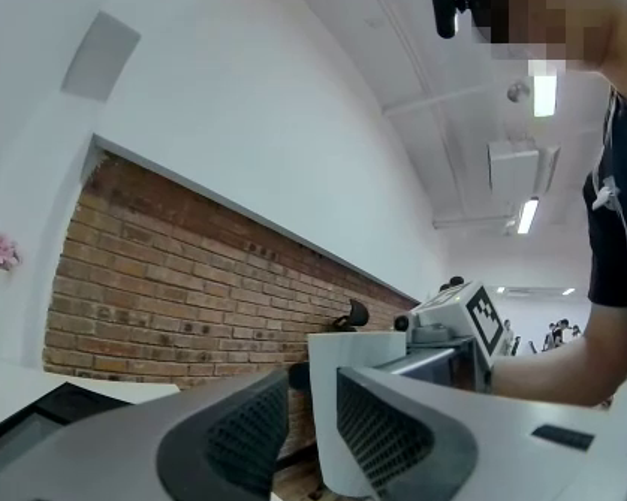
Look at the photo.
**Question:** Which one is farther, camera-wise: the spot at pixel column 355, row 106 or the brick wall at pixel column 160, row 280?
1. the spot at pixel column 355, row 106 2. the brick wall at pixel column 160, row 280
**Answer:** 1

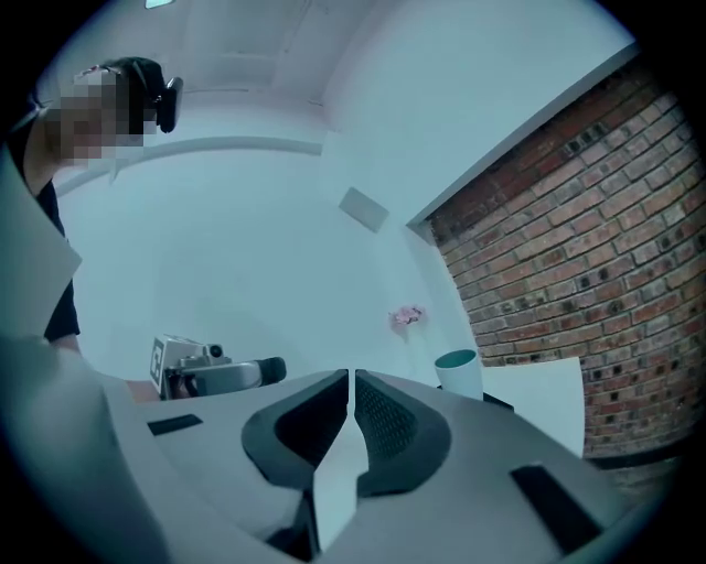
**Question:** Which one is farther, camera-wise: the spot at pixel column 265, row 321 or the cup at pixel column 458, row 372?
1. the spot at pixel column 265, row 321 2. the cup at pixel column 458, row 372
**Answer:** 1

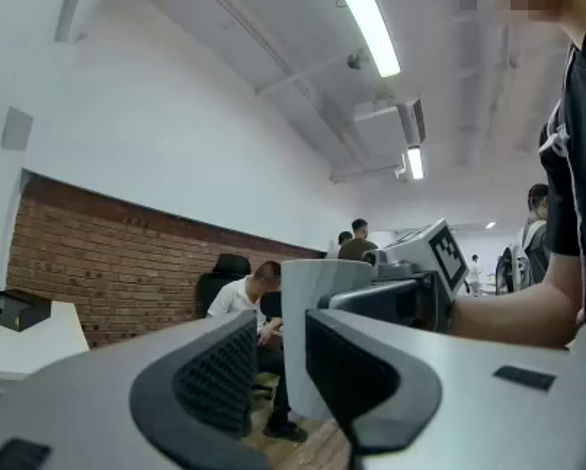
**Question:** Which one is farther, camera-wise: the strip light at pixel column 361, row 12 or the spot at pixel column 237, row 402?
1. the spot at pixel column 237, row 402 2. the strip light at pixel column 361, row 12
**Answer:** 2

